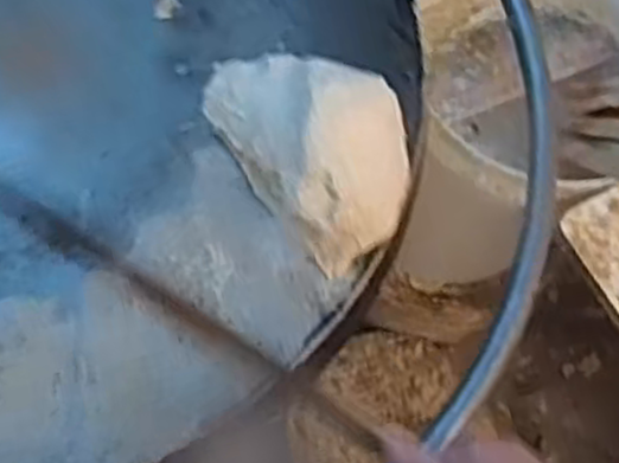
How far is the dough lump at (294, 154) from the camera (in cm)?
56.8
